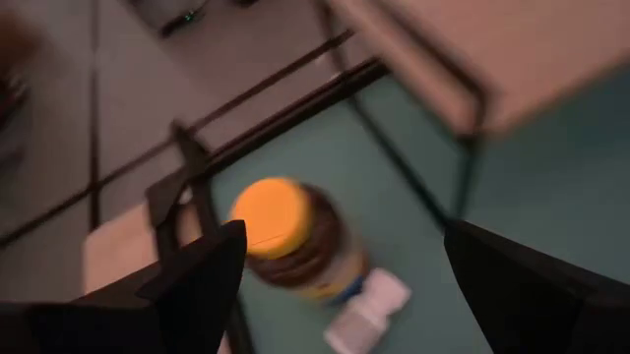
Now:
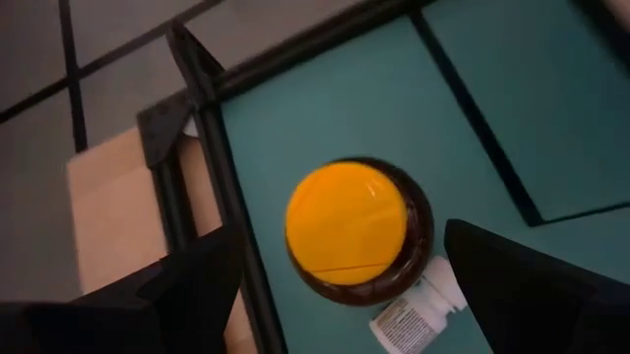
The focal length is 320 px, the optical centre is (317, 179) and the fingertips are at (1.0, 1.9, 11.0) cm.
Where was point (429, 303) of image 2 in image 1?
[371, 305]
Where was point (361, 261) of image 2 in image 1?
[279, 235]
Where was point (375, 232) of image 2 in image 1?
[288, 215]
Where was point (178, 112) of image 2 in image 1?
[175, 186]
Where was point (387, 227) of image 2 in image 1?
[295, 213]
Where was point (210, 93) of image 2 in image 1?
[200, 169]
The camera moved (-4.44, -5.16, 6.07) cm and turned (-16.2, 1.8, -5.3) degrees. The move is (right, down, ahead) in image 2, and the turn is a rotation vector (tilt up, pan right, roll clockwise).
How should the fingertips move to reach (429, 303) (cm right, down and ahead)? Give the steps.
Same point in image 1: (371, 305)
Lens distortion: small
Without the rotation = (371, 305) rotated by (16.2, -1.8, 5.3) degrees = (350, 212)
Shift in y = 212 - 303 = -91 px
Pixels from centre = 212 - 179 = 33 px
Depth = (focal length * move down - pixels from centre * move ahead) / shift = (320 * (-5.16) - 33 * 6.07) / (-91) = (-1651.2 - 200.31) / (-91) = -1851.51 / (-91) = 20.3 cm
Right of the camera = (x - centre x) * depth / focal length = (429 - 317) * 20.3 / 320 = 7.1 cm
Down from the camera = (y - centre y) * depth / focal length = (303 - 179) * 20.3 / 320 = 7.9 cm
Offset = (right, down, depth) - fingertips = (7.1, 7.9, 20.3) - (1.0, 1.9, 11.0) = (6.1, 6.0, 9.3) cm
Is that point where the fingertips would close? no
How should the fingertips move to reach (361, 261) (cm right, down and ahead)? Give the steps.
Same point in image 1: (279, 235)
Lens distortion: small
Without the rotation = (279, 235) rotated by (16.2, -1.8, 5.3) degrees = (268, 140)
Shift in y = 140 - 261 = -121 px
Pixels from centre = 140 - 179 = -39 px
Depth = (focal length * move down - pixels from centre * move ahead) / shift = (320 * (-5.16) - (-39) * 6.07) / (-121) = (-1651.2 - (-236.73)) / (-121) = -1414.47 / (-121) = 11.7 cm
Right of the camera = (x - centre x) * depth / focal length = (361 - 317) * 11.7 / 320 = 1.6 cm
Down from the camera = (y - centre y) * depth / focal length = (261 - 179) * 11.7 / 320 = 3.0 cm
Offset = (right, down, depth) - fingertips = (1.6, 3.0, 11.7) - (1.0, 1.9, 11.0) = (0.6, 1.1, 0.7) cm
Is that point where the fingertips would close? maybe
